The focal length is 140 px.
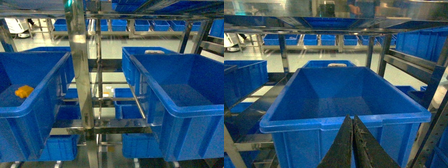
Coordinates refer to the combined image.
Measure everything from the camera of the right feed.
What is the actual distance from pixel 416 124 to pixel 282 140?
0.907 ft

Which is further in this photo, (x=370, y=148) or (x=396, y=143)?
(x=396, y=143)

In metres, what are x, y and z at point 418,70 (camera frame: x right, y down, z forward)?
(0.387, -0.080, 0.670)

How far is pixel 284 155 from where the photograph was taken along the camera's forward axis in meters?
0.286

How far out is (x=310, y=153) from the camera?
290 millimetres

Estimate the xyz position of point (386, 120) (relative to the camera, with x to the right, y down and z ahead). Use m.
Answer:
(0.093, 0.066, 0.268)

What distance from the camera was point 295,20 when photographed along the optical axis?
387 millimetres

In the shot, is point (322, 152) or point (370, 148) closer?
point (370, 148)

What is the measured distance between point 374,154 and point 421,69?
0.702 metres

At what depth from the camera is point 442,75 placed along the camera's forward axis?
39.4 cm

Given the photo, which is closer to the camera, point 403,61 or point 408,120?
point 408,120

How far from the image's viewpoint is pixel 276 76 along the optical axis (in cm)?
112.2

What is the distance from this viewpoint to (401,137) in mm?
307

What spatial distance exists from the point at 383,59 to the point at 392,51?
0.089m

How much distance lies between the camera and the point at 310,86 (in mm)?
721

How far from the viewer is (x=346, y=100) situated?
0.737m

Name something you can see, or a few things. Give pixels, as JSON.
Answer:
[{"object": "shelf deck", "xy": [329, 20]}]

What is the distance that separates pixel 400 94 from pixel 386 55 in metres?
0.729
